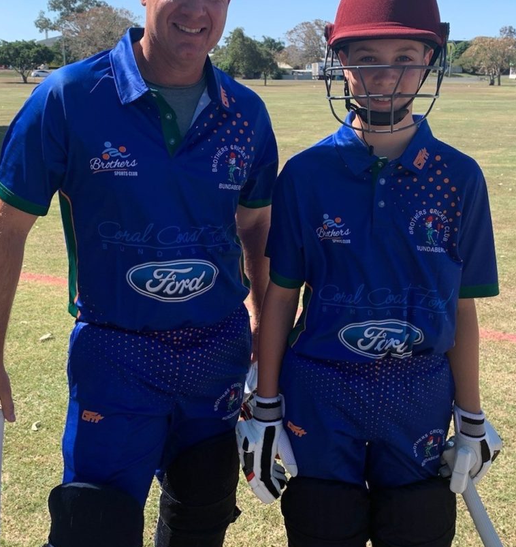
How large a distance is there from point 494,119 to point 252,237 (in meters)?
23.0

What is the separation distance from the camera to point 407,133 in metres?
2.18

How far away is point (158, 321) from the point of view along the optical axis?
2.13 m

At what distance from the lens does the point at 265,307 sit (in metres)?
2.25

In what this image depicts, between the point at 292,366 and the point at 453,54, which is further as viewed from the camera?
the point at 453,54

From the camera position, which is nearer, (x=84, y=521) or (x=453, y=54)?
(x=84, y=521)

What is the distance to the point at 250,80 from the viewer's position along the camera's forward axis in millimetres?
68300

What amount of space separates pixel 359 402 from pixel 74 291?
1.00 meters

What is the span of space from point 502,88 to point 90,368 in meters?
58.8

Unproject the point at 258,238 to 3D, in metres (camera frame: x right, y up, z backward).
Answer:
(0.00, 0.14, -2.60)

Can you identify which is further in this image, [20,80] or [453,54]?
[20,80]

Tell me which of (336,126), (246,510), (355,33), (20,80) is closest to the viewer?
(355,33)

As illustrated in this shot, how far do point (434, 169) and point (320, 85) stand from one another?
178 feet

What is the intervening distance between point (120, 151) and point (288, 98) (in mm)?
34967

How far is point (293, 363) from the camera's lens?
2195 mm

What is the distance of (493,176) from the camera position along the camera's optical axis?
38.7ft

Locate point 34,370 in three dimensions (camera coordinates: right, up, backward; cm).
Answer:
(-149, -65, -443)

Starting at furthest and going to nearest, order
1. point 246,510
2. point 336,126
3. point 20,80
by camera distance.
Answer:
point 20,80 > point 336,126 > point 246,510

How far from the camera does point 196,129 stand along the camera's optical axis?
7.03 feet

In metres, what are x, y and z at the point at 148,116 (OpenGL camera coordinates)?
(-0.35, 0.50, -2.10)

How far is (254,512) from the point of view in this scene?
3196mm

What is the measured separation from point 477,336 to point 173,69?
1.34 metres

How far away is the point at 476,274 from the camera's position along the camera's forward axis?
2158 millimetres
